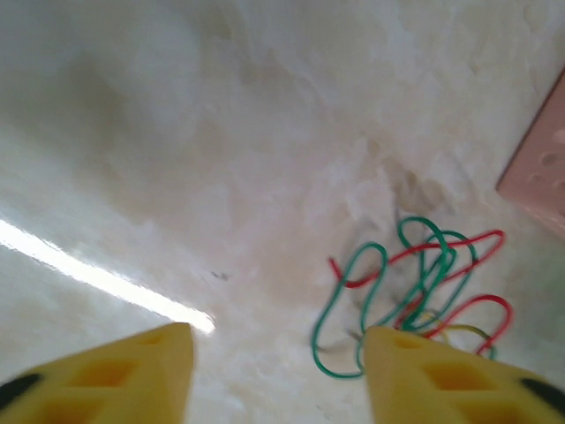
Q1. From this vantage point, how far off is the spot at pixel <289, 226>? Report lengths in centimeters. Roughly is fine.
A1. about 18cm

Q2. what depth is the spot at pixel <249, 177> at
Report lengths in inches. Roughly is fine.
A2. about 6in

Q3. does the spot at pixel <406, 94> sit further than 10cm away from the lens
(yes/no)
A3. yes

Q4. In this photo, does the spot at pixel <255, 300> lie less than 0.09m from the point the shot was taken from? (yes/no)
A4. no

